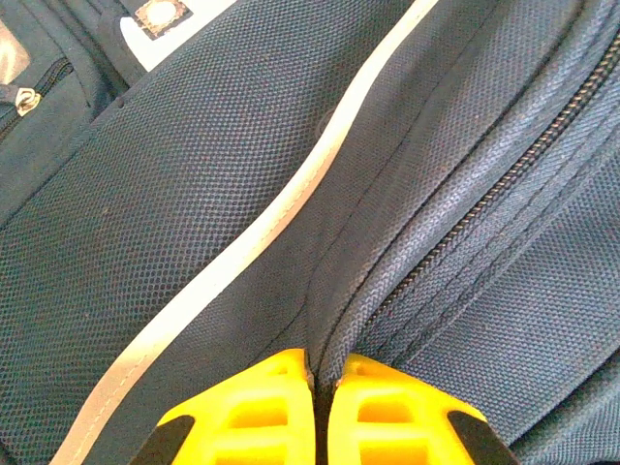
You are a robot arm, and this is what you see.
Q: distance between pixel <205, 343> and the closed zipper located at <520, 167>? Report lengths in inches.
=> approx. 3.9 in
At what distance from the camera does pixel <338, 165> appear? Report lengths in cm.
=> approx. 11.3 cm
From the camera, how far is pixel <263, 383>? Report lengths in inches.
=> approx. 2.9 in
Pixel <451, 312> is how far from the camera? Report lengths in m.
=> approx. 0.097 m
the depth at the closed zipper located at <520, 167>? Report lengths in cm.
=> approx. 8.0 cm
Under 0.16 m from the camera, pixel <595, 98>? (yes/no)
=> yes
